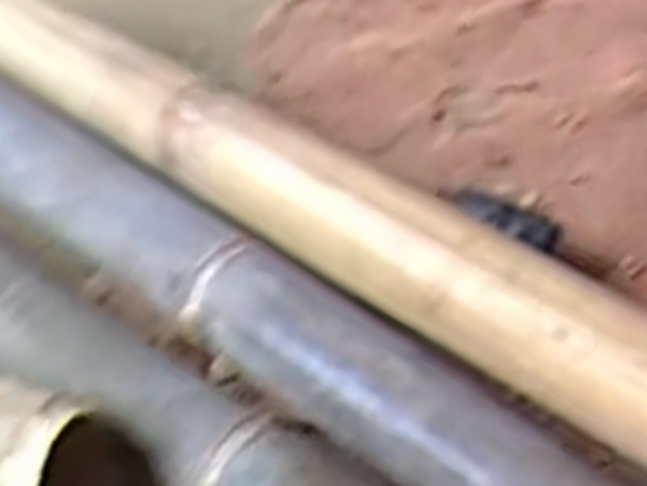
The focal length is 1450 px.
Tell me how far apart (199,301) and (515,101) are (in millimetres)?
289

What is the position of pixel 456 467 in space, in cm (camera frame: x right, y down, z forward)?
(5.6, 9.6, 61.3)

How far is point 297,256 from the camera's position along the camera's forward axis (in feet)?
2.328

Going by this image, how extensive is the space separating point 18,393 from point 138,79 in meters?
0.209

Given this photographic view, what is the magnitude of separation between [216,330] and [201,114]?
11.9cm

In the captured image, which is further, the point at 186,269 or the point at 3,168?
the point at 3,168

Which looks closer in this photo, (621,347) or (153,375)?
(621,347)

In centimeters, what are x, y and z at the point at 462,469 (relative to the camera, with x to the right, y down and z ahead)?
(5.9, 9.7, 61.2)

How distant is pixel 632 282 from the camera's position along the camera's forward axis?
74.4cm

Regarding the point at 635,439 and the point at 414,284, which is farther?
the point at 414,284

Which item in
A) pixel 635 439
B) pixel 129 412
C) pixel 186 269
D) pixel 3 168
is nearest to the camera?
pixel 635 439

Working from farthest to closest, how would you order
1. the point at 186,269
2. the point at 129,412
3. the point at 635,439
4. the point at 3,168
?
the point at 3,168
the point at 186,269
the point at 129,412
the point at 635,439

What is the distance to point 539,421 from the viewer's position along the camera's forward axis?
24.52 inches

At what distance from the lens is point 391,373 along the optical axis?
647 mm

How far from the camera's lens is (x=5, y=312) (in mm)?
688

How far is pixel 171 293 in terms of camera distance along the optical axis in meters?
0.710

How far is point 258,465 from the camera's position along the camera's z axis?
615 millimetres

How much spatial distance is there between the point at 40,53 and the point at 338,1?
220mm

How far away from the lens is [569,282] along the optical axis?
0.613m

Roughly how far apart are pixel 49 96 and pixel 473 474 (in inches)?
13.59

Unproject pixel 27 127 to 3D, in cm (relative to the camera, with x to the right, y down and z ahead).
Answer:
(-15.5, -6.0, 78.8)

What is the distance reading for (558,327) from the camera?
60.6 centimetres

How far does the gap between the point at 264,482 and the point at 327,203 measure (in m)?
0.144
